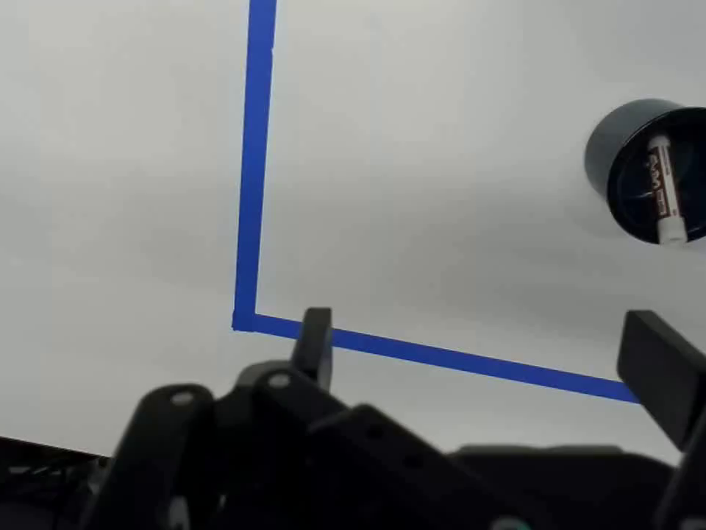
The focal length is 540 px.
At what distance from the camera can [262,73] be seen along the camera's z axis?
1.617 ft

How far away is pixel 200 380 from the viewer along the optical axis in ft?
2.143

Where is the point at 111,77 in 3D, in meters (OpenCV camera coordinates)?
(-0.226, -0.175, 0.515)

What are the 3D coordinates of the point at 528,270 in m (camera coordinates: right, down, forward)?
(0.174, 0.005, 0.530)

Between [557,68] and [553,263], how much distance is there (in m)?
0.181

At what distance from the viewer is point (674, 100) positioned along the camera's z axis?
448mm

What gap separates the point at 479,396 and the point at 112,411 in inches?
18.07

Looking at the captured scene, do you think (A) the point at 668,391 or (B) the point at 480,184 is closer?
(A) the point at 668,391

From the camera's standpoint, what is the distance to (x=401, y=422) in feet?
2.072

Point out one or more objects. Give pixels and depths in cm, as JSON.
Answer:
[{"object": "marker", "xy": [665, 187], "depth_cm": 43.5}]

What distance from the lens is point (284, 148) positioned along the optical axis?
51.8 cm

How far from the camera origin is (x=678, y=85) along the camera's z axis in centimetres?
44.2

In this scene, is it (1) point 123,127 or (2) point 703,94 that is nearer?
(2) point 703,94

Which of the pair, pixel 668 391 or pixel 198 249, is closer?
pixel 668 391

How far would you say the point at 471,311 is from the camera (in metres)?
0.558

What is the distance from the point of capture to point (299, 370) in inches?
4.84

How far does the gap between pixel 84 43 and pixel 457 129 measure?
0.351m

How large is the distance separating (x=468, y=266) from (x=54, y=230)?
44.3 centimetres
